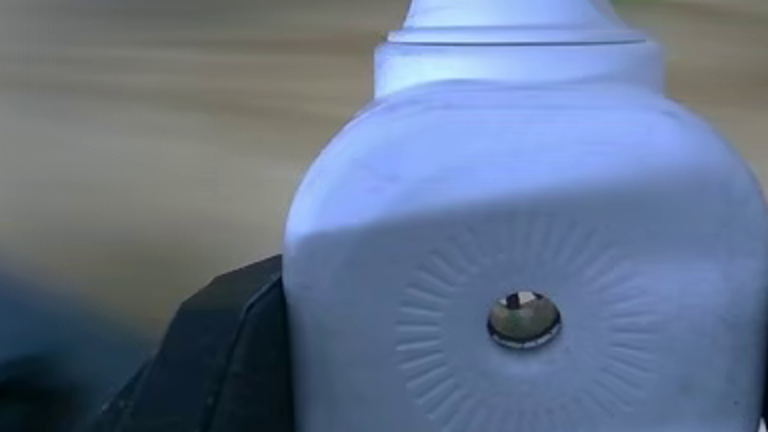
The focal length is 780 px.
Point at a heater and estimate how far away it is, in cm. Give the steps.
Pixel: (529, 345)
Edges: (307, 176), (751, 176)
Size in pixels = 751 - 307 = 444 px
Actual size ≈ 4.8 cm
Depth = focal length × actual size / size in pixels = 780 × 4.8 / 444 = 8.4 cm
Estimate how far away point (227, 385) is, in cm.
6.9
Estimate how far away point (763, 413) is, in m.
0.09
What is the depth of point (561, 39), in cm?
8.6
